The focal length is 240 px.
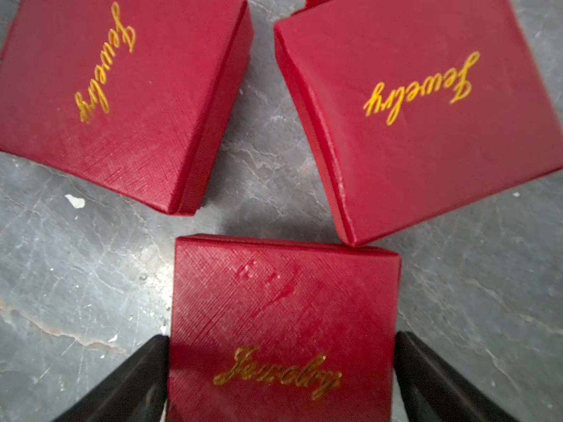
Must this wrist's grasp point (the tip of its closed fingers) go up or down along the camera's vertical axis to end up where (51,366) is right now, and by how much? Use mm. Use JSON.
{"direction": "down", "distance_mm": 26}

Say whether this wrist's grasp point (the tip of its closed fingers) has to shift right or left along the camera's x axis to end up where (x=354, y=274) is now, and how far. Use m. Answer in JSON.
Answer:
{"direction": "right", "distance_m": 0.025}

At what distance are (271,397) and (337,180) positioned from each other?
0.08 metres

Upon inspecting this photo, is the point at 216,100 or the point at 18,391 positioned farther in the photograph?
the point at 18,391

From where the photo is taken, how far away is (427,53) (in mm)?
85

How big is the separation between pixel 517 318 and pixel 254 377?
131 mm

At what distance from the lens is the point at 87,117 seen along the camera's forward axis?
9.1cm

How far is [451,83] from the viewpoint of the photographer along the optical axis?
85mm

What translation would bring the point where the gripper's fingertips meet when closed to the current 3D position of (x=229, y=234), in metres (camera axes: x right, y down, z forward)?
(-0.028, -0.039, 0.028)

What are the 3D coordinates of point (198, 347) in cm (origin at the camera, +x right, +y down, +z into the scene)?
(-3.0, 4.7, 8.6)

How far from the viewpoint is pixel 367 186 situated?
8.4 centimetres

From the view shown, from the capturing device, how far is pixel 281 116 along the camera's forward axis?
0.408ft

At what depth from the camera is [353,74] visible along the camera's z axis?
8.6cm

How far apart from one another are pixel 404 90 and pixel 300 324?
87mm

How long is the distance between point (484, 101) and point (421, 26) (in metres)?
0.03

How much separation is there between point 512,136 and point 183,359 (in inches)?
5.49

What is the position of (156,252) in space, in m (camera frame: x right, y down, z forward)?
(-0.066, 0.021, 0.125)

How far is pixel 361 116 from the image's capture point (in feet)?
0.28

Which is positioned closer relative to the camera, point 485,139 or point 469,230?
point 485,139

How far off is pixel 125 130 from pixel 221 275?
0.207ft

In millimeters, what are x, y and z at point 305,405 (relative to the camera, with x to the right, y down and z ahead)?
(9, 65, 85)

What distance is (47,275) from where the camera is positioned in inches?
5.00

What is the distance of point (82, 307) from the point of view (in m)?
0.13

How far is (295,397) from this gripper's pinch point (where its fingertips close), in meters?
0.02
